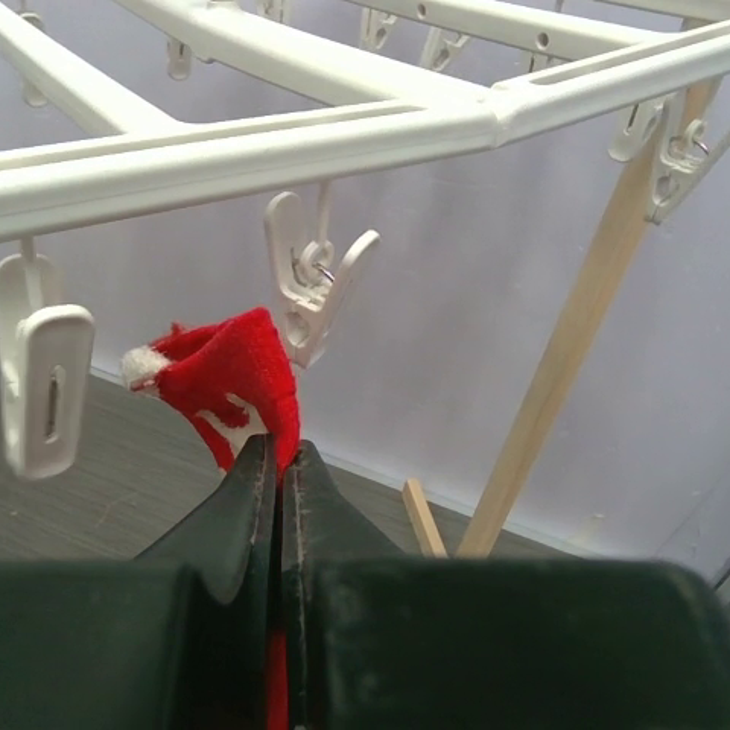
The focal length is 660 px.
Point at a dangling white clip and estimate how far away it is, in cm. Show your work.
Pixel: (44, 327)
Endpoints: (0, 360), (90, 356)
Apparent size = sqrt((90 - 0)**2 + (360 - 356)**2) = 90 px
Real size ~ 2.0 cm
Distance from the camera = focal length * real size / apparent size = 660 * 2.0 / 90 = 14.7 cm
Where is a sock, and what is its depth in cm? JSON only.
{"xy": [215, 371], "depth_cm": 14.0}
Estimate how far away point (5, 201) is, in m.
0.12
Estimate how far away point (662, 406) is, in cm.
58.5
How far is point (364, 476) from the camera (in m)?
0.72
